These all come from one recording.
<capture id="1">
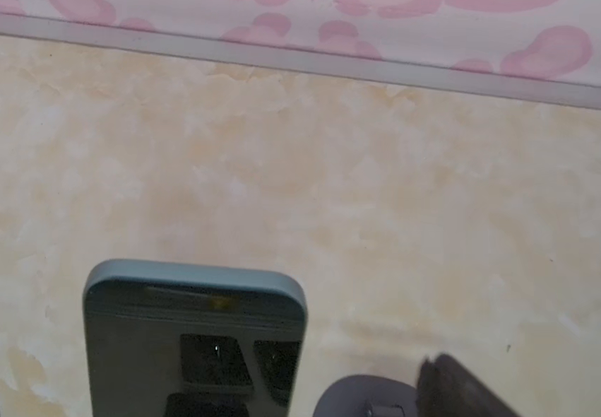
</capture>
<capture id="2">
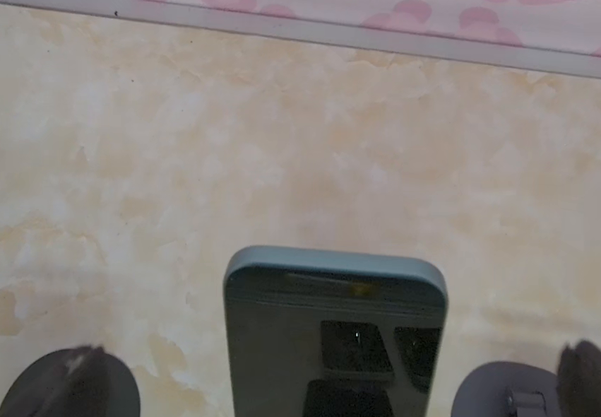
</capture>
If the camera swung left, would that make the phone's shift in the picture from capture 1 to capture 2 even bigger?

Yes

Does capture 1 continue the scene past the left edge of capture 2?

No

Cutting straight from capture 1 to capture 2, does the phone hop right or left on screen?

Right

